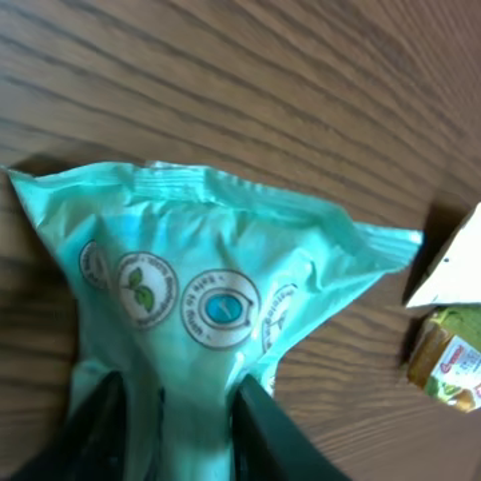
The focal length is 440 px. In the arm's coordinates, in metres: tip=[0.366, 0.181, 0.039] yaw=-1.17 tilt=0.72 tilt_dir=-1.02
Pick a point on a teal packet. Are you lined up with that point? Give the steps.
Teal packet: at (215, 261)
Spot straight below the gripper: (177, 397)
Offset right in the picture ≈ 0.015 m
Offset up in the picture ≈ 0.027 m
Picture right, in the arm's axes = (cos(yaw), sin(yaw)) = (cos(-1.17), sin(-1.17)) = (0.390, -0.921)
Picture up, in the arm's axes = (-sin(yaw), cos(yaw)) = (0.921, 0.390)
Move = offset right × picture right + offset up × picture up = 0.015 × (0.390, -0.921) + 0.027 × (0.921, 0.390) = (0.031, -0.003) m
New position = tip + move = (0.366, 0.181) + (0.031, -0.003) = (0.397, 0.178) m
Length of the move = √(0.031² + (-0.003)²) = 0.031 m
Lined up (within 0.02 m)? 0.031 ≥ 0.02, so no
